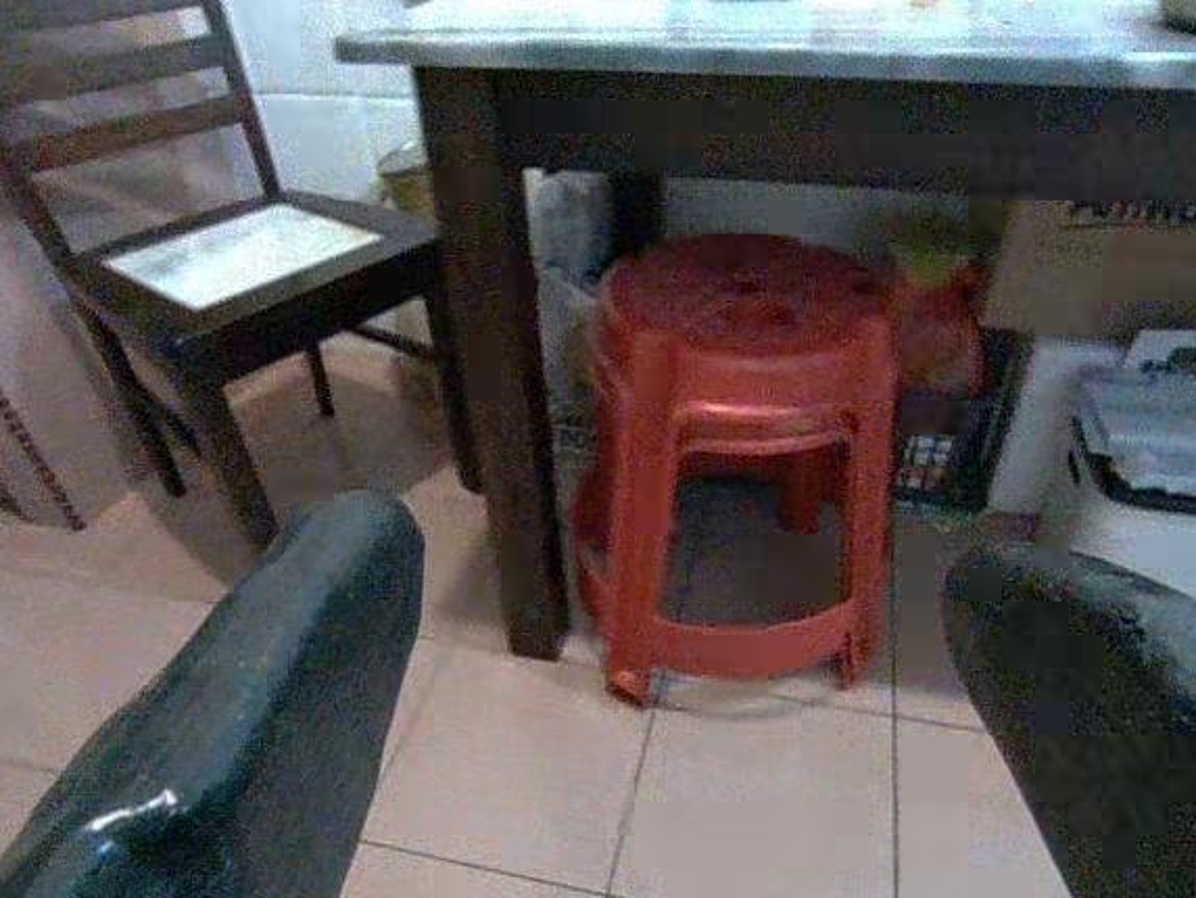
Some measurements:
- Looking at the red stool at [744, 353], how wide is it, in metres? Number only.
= 0.30
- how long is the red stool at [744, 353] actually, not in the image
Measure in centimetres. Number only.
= 47
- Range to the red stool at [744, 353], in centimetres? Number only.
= 74
